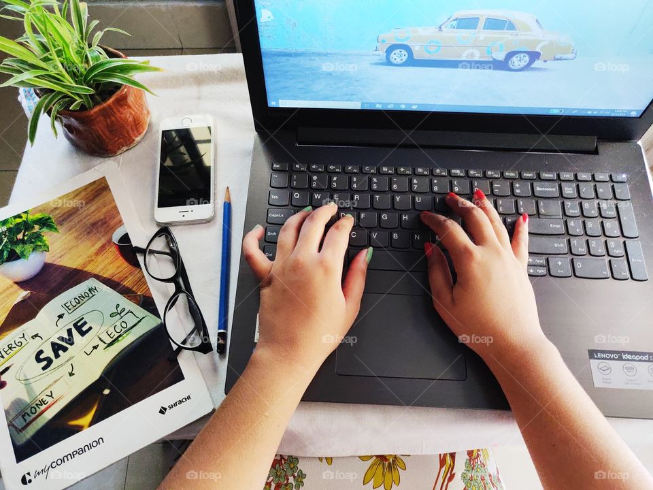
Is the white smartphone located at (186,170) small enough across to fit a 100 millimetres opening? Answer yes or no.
Yes
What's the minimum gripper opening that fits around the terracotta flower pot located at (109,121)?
Approximately 88 millimetres
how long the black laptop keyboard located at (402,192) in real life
Approximately 366 millimetres
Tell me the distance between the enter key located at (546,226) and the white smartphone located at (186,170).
Approximately 370 millimetres
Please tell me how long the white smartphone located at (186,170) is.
Approximately 114 millimetres
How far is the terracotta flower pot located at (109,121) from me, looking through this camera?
Approximately 546 millimetres
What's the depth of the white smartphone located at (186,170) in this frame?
Approximately 567 millimetres
